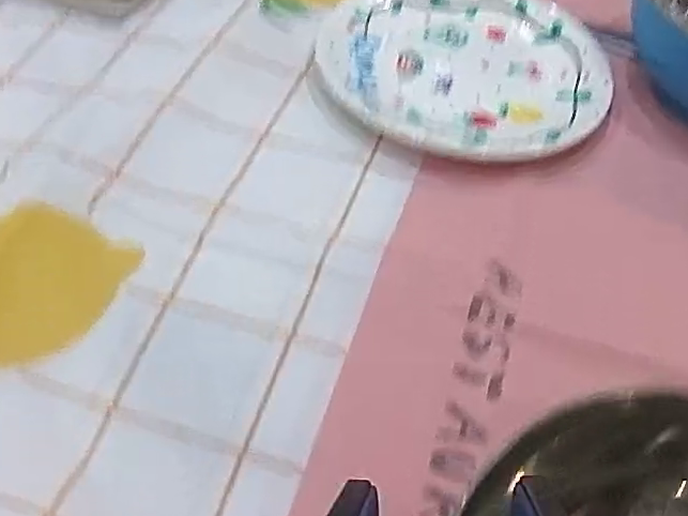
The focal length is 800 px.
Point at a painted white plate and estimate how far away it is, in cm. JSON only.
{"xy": [456, 67], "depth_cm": 40.4}
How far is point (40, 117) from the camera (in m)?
0.349
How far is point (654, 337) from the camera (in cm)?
32.6
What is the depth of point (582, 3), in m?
0.473
